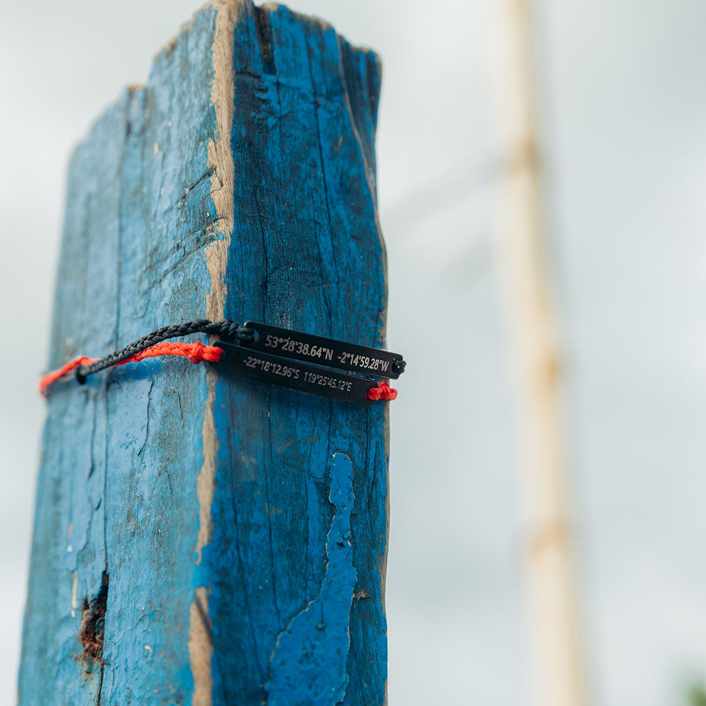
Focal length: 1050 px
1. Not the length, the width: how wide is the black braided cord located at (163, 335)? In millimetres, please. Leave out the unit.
3
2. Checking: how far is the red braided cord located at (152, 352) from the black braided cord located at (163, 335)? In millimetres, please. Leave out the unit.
7
